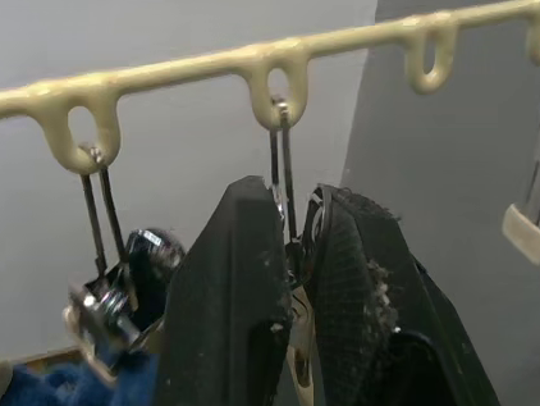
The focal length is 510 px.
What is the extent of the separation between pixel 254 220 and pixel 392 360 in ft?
0.10

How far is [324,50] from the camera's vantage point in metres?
0.12

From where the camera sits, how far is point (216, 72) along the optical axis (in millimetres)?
113

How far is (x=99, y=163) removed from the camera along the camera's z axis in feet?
0.36

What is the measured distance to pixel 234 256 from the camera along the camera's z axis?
2.84 inches

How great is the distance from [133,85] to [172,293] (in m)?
0.05

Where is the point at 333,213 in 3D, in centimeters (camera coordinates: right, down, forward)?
(1.1, 0.2, 9.0)

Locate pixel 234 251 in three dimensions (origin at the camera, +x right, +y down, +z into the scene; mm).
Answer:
(-5, 7, 73)

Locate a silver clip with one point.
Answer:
(284, 183)

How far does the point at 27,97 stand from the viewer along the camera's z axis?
10.1 cm

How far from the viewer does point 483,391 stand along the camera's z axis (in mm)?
63

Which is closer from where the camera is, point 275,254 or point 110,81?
point 275,254

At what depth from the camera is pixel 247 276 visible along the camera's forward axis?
69 mm

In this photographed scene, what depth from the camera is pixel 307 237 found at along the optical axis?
9.8 cm

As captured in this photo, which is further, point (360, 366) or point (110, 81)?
point (110, 81)

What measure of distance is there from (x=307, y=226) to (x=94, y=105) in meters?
0.05

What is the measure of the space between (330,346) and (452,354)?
0.02 meters
